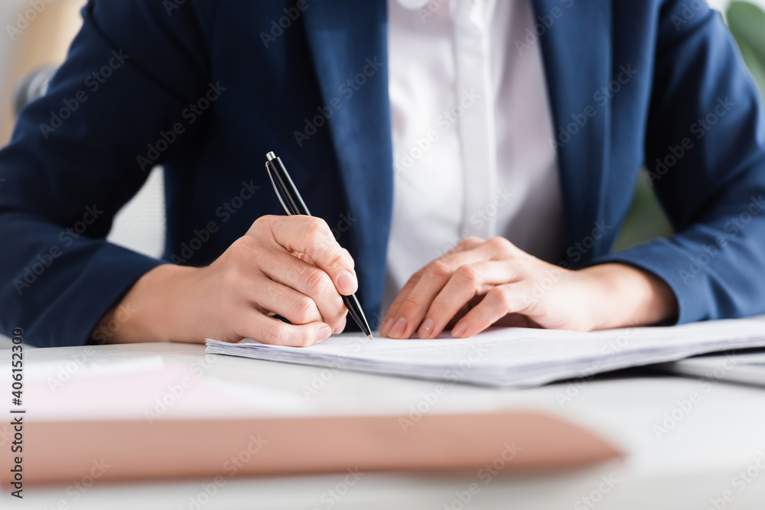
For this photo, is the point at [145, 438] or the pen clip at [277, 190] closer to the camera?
the point at [145, 438]
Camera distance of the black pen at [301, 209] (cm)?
60.1 centimeters
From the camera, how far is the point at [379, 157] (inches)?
28.3 inches
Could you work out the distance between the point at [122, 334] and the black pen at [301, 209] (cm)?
15.3 centimeters
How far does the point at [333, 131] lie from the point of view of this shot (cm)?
70.9 centimeters
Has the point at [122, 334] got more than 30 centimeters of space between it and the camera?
yes
